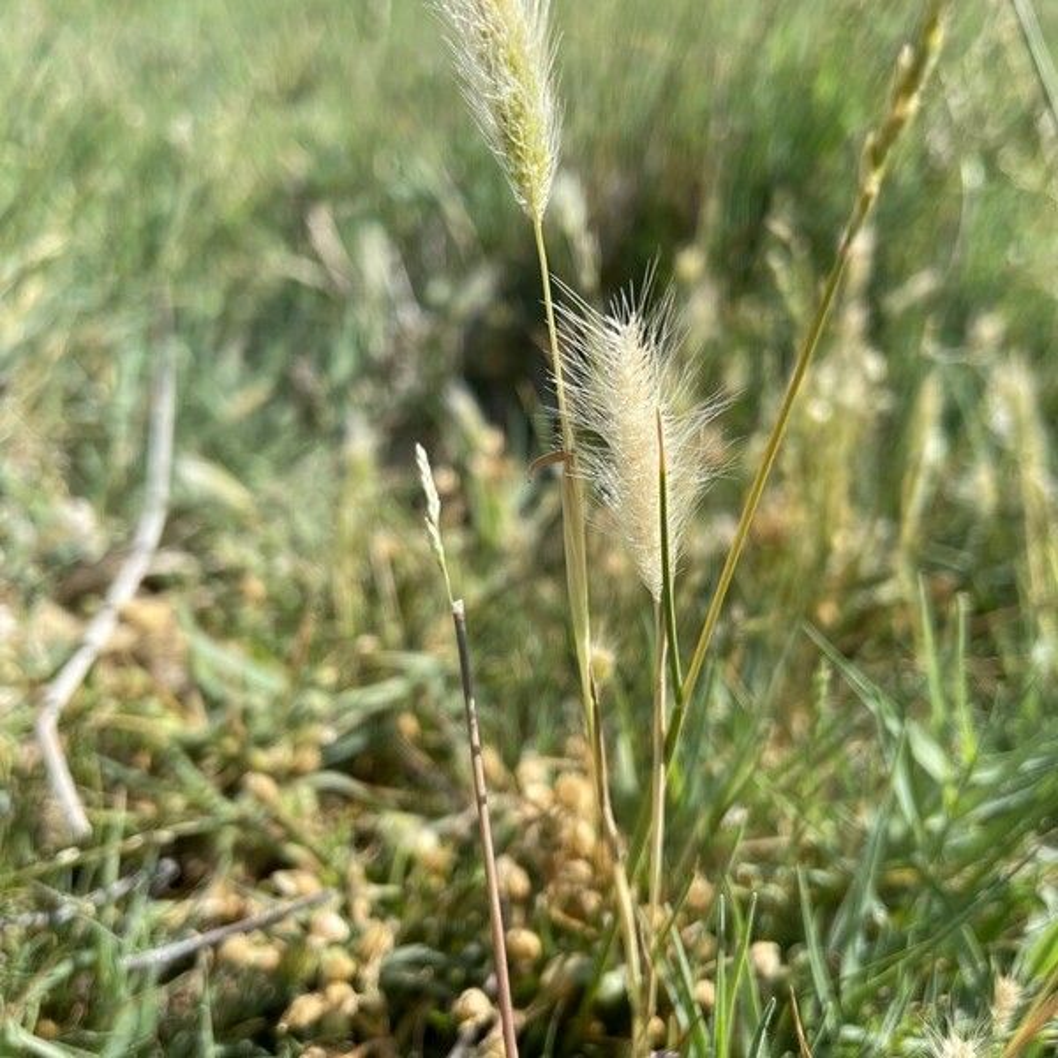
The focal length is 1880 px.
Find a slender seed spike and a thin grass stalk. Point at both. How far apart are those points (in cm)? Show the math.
Slender seed spike: at (432, 512), depth ~ 23.1 cm
Thin grass stalk: at (582, 640), depth ~ 24.7 cm
Gap in the image plane ~ 2.5 cm
Depth gap = 24.7 - 23.1 = 1.6 cm
Straight-line distance = sqrt(gap in the image plane**2 + depth gap**2) = sqrt(2.5**2 + 1.6**2) = 3.0 cm
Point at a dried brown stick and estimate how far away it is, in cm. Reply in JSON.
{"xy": [115, 596], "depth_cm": 39.1}
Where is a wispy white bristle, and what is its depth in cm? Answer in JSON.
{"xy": [630, 422], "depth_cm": 22.9}
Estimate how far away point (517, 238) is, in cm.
53.5
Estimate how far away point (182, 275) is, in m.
0.498
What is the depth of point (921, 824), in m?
0.307
